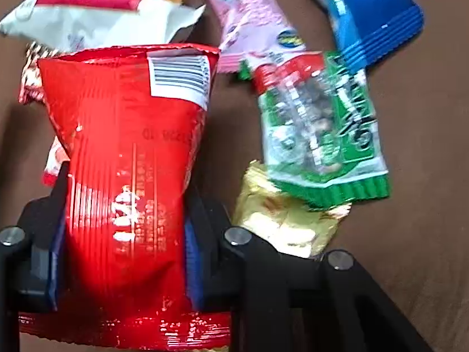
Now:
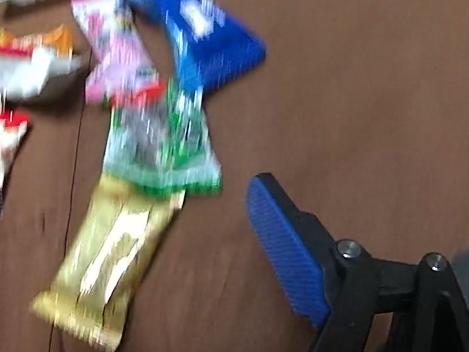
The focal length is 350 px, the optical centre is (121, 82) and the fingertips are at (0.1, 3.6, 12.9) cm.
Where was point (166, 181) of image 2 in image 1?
[332, 187]
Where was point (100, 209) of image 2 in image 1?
[252, 218]
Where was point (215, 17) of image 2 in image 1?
out of view
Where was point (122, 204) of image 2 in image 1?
[280, 214]
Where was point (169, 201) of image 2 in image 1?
[335, 211]
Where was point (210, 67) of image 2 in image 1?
[371, 36]
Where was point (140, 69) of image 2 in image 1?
[282, 32]
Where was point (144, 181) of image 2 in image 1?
[307, 186]
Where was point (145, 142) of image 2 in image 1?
[303, 134]
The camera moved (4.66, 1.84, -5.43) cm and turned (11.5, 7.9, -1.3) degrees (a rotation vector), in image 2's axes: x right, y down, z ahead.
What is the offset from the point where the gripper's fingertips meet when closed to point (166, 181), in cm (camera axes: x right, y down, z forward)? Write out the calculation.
In image 1: (332, 187)
Lens distortion: too large to triangulate
Estimated depth ≈ 17.6 cm
Right of the camera = (x - centre x) · depth / focal length = (166 - 121) · 17.6 / 350 = 2.3 cm
Down from the camera = (y - centre y) · depth / focal length = (181 - 82) · 17.6 / 350 = 5.0 cm
From the fingertips = (right, down, depth) - fingertips = (2.3, 5.0, 17.6) - (0.1, 3.6, 12.9) = (2.2, 1.4, 4.7) cm
Between the fingers? no
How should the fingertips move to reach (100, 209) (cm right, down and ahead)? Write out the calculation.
In image 1: (252, 218)
Lens distortion: too large to triangulate
Estimated depth ≈ 17.6 cm
Right of the camera ≈ -1.1 cm
Down from the camera ≈ 6.7 cm
From the fingertips = (right, down, depth) - fingertips = (-1.1, 6.7, 17.6) - (0.1, 3.6, 12.9) = (-1.2, 3.1, 4.7) cm
Between the fingers? no
